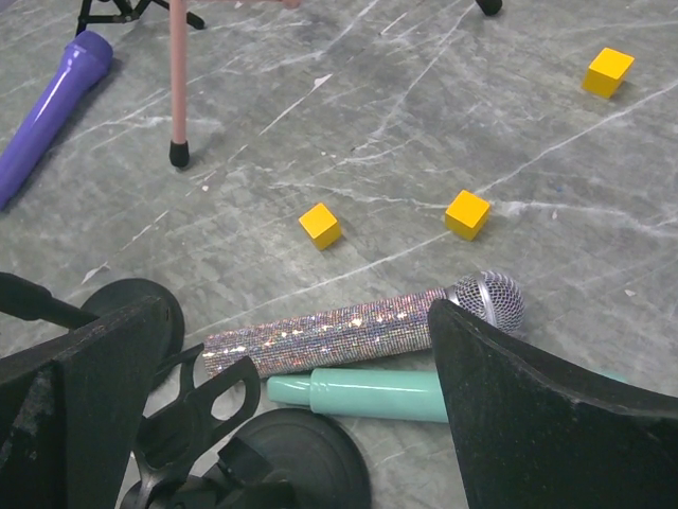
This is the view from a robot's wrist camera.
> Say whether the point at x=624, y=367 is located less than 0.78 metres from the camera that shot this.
Yes
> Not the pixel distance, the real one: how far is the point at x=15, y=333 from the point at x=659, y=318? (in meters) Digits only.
0.545
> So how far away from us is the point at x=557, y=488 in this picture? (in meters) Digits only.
0.075
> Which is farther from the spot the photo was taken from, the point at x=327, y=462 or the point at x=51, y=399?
point at x=327, y=462
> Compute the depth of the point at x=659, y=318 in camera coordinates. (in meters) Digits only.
0.332
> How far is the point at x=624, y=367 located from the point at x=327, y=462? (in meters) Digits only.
0.213
